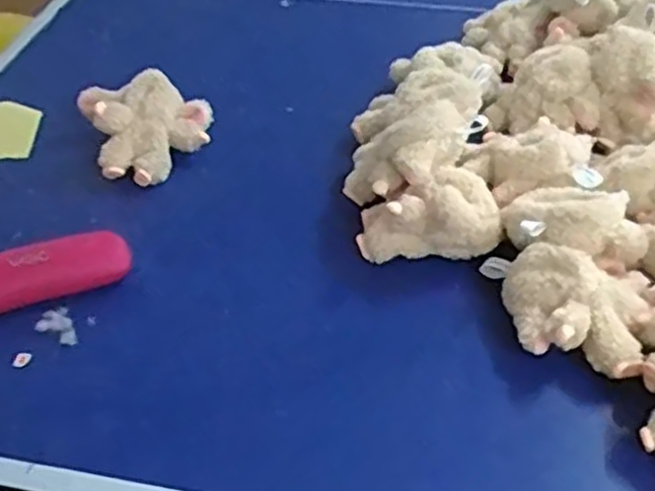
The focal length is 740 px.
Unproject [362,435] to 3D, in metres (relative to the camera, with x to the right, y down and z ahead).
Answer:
(0.024, 0.132, 0.510)

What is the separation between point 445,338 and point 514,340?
51 millimetres

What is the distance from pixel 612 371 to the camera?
525 mm

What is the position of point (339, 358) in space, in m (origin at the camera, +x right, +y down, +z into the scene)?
(0.009, 0.083, 0.539)

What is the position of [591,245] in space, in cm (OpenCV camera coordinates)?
(19.9, 0.1, 57.0)

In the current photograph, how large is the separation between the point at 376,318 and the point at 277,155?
228 millimetres

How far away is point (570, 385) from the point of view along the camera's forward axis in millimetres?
532

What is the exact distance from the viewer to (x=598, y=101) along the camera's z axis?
28.00 inches

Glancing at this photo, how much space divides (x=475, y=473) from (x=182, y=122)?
0.426 meters

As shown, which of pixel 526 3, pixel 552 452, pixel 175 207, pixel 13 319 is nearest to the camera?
pixel 552 452

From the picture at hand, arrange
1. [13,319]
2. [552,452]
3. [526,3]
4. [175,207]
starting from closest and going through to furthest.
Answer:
[552,452] < [13,319] < [175,207] < [526,3]

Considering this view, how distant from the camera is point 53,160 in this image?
727 millimetres

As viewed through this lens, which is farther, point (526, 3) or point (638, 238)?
point (526, 3)

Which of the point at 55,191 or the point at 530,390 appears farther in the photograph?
the point at 55,191

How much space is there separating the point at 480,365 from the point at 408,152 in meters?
0.183

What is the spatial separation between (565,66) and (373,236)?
0.865 ft

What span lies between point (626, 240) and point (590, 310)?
7.4 centimetres

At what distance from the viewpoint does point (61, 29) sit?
903 mm

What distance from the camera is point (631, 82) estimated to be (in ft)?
2.310

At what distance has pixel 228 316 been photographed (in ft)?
1.859

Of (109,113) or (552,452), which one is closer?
(552,452)

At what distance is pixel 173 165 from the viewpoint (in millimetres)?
708

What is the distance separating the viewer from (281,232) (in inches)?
25.66
